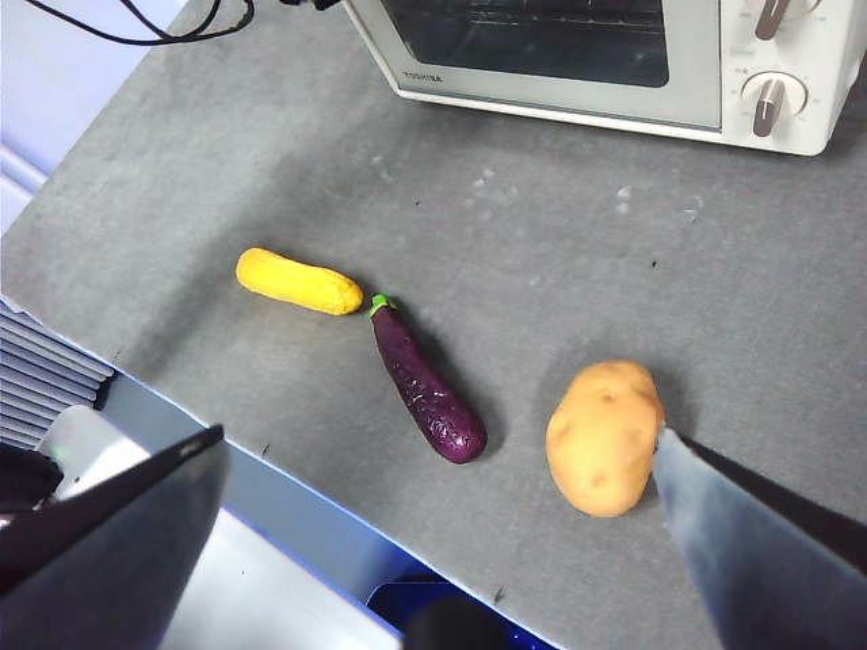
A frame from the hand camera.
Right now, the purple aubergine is 0.289 meters from the gripper tips.
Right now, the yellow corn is 0.406 meters from the gripper tips.
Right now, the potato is 0.231 meters from the gripper tips.
